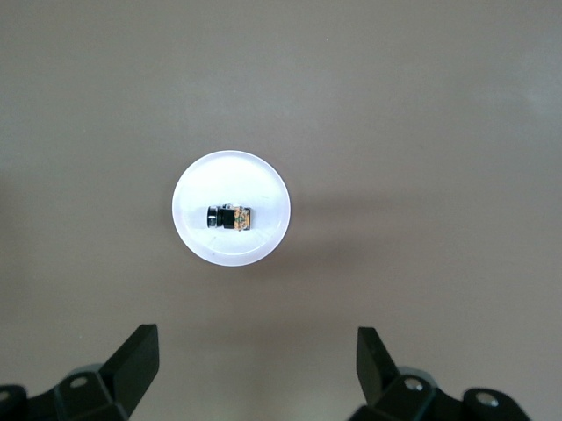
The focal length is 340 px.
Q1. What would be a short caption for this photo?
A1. Small component on a round dish

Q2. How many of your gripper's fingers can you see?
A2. Two gripper fingers are visible.

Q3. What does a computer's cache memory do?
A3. It keeps frequently used data close to the processor so it can be accessed faster.

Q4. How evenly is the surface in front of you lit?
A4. The light is uneven, with soft shadows and a brighter patch toward the upper right.

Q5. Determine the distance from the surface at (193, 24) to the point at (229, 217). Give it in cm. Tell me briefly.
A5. Looks like 29.5cm.

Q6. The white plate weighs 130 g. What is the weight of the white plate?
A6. The white plate weighs 130 g.

